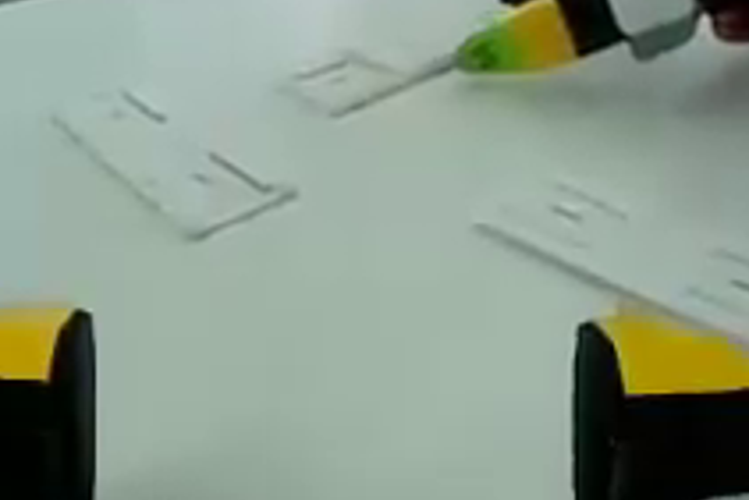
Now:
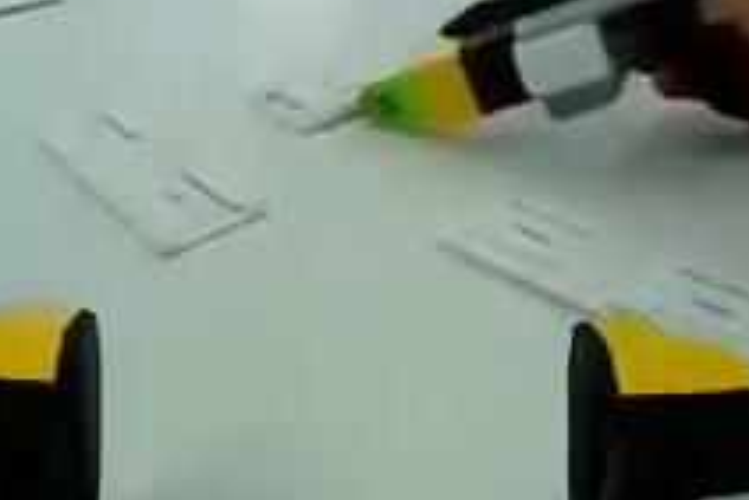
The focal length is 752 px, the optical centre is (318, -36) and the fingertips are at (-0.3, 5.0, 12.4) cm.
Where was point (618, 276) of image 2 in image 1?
[651, 257]
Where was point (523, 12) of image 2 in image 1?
out of view
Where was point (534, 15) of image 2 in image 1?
out of view
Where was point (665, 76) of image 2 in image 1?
[729, 19]
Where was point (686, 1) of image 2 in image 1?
out of view
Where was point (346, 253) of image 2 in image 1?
[378, 234]
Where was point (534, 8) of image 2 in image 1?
out of view
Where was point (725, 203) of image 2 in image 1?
out of view
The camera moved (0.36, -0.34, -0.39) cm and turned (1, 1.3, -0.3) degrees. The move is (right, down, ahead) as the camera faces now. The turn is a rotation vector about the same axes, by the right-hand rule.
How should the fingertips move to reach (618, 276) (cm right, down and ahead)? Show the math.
Match in image 1: (651, 257)
Lens distortion: too large to triangulate
Depth ≈ 19.4 cm
Right of the camera ≈ 8.8 cm
Down from the camera ≈ 9.2 cm
Offset = (right, down, depth) − fingertips = (8.8, 9.2, 19.4) − (-0.3, 5.0, 12.4) = (9.1, 4.2, 7.0) cm
Between the fingers? no
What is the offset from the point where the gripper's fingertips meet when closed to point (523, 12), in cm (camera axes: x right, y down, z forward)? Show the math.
Match in image 1: out of view, so can't triangulate
Depth ≈ 28.9 cm
Right of the camera ≈ 8.1 cm
Down from the camera ≈ 1.9 cm
Offset = (right, down, depth) − fingertips = (8.1, 1.9, 28.9) − (-0.3, 5.0, 12.4) = (8.4, -3.1, 16.5) cm
Between the fingers? no
